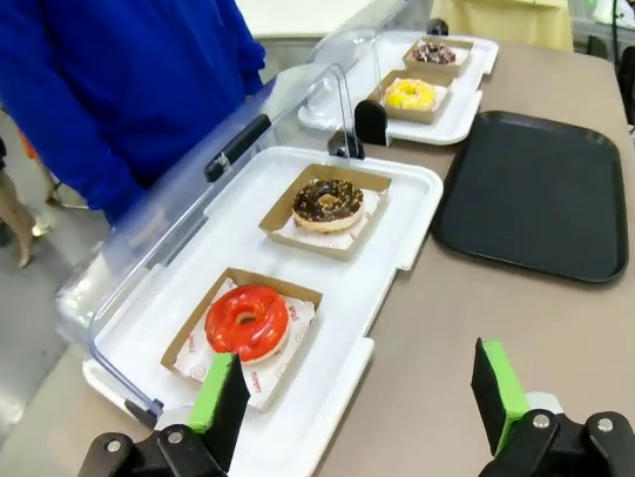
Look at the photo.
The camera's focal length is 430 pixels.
Input: Is the yellow donut at (409, 95) located more distant from the camera compared to the black tray at (532, 192)?
Output: Yes
Input: Distance of the spot at pixel (11, 274) from the lens? [inches]
Output: 84.9
Input: From where this photo was taken, how far away is the spot at pixel (225, 331)? [inches]
Output: 16.9
Input: Find the distance between the spot at pixel (113, 200) and the camera. [inches]
Output: 25.4
